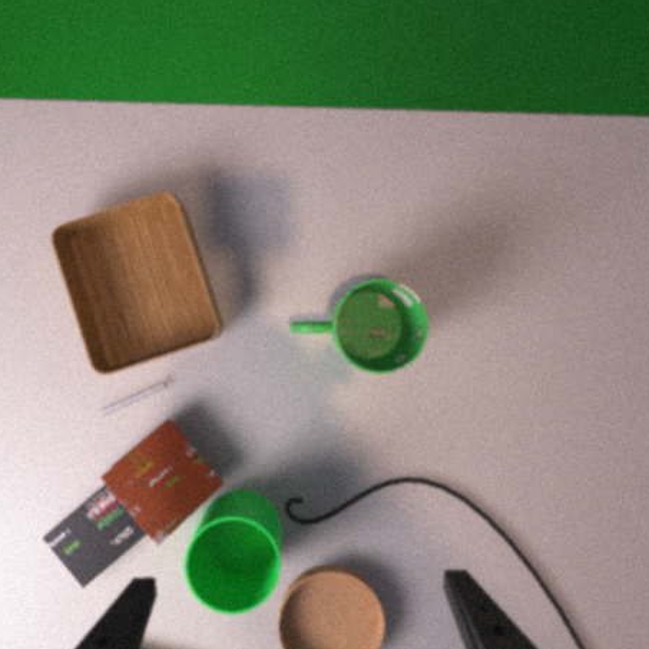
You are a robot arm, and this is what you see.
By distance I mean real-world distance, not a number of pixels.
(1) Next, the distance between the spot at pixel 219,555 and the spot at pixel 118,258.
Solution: 285 mm
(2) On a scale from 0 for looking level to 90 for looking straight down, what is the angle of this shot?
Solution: 86 deg
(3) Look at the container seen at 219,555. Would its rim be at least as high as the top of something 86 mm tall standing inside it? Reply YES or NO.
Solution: NO
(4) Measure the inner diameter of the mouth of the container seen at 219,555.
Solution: 71 mm
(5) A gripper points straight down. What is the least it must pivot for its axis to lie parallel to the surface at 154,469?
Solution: 69 deg
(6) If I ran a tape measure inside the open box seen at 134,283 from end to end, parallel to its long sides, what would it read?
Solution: 132 mm
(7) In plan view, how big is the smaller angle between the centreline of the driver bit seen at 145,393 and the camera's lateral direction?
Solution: 24 deg
